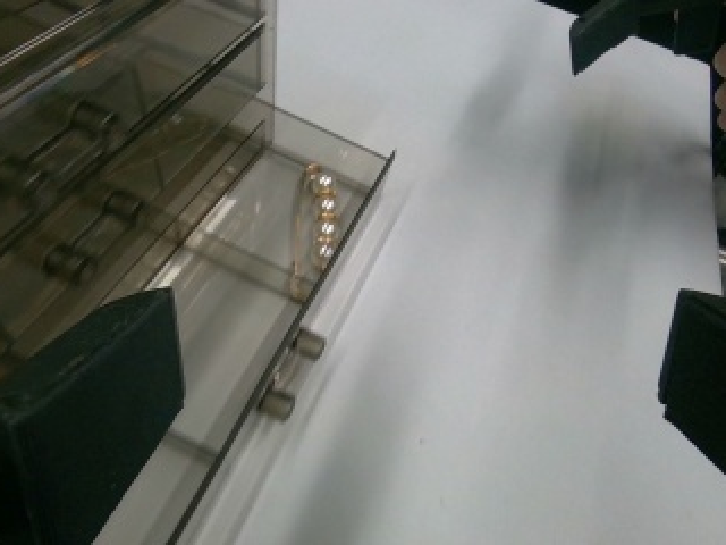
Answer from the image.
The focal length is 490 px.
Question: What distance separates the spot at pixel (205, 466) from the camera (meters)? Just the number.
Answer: 0.169

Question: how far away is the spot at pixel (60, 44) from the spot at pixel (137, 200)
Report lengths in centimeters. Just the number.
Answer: 5.8

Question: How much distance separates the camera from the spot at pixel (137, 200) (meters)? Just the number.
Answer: 0.171

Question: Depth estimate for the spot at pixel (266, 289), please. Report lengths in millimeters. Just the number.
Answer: 212

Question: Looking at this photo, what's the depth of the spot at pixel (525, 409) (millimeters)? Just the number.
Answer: 202

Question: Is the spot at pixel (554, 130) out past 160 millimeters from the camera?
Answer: yes

